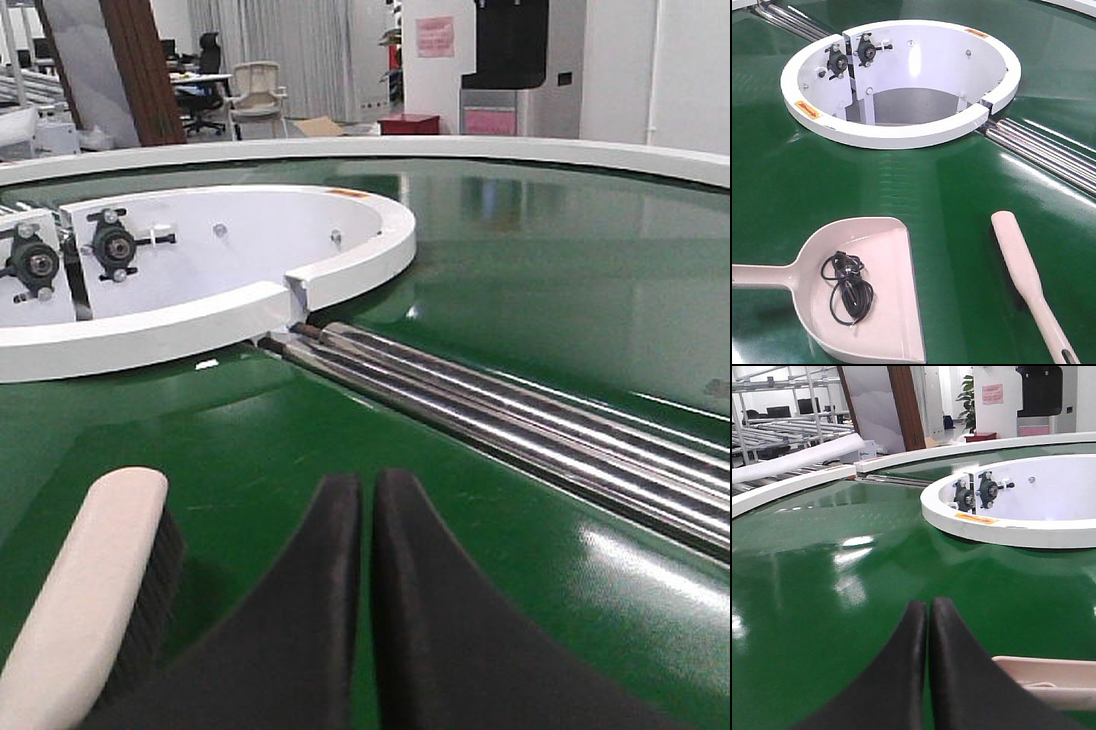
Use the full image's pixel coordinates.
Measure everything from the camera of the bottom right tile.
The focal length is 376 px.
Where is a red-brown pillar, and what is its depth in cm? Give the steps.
Pixel: (906, 402)
Edges: (895, 408), (917, 403)
Apparent size = sqrt((917 - 895)^2 + (408 - 403)^2) = 23 px
Physical size: about 12.0 cm
Depth = focal length * physical size / apparent size = 376 * 12.0 / 23 = 196.2 cm
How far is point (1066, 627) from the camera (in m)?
0.40
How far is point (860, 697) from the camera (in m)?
0.07
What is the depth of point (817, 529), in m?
0.82
